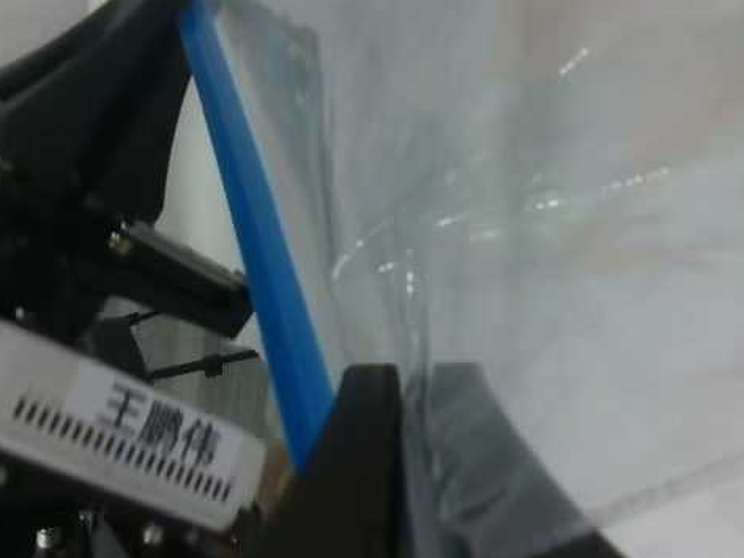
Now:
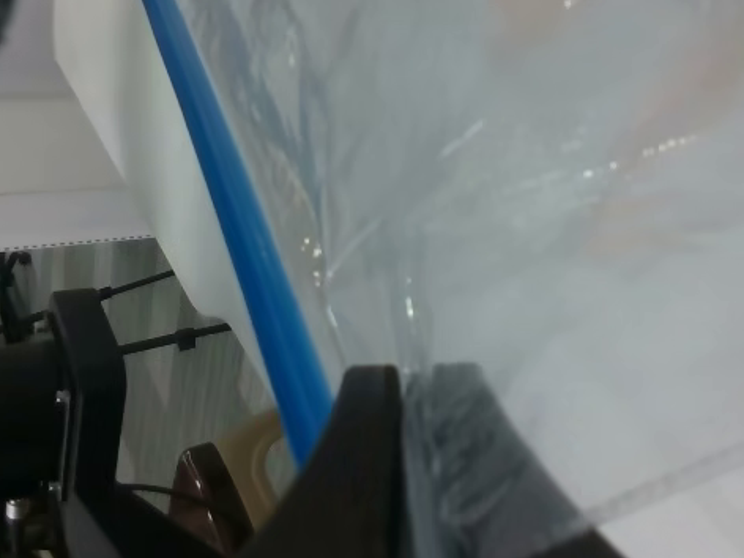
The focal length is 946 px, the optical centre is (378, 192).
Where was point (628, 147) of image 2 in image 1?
[655, 180]
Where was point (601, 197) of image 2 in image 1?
[629, 230]
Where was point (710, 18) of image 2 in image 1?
[736, 52]
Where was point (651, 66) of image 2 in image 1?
[678, 100]
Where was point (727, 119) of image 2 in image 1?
out of view
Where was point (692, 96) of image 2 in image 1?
[720, 130]
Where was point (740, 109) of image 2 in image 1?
out of view
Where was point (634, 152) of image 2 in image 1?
[662, 184]
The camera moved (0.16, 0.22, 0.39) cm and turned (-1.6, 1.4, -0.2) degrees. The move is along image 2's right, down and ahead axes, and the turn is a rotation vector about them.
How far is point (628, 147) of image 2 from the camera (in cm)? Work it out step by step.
Same point in image 1: (655, 180)
Lens distortion: small
Without the rotation = (655, 180) rotated by (1.6, -1.4, 0.2) degrees = (630, 155)
Parallax in y = 155 - 147 = 8 px, too small to triangulate
Estimated depth ≈ 28.6 cm
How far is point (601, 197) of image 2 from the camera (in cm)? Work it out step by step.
Same point in image 1: (629, 230)
Lens distortion: small
Without the rotation = (629, 230) rotated by (1.6, -1.4, 0.2) degrees = (604, 204)
Parallax in y = 204 - 197 = 7 px, too small to triangulate
Estimated depth ≈ 29.2 cm
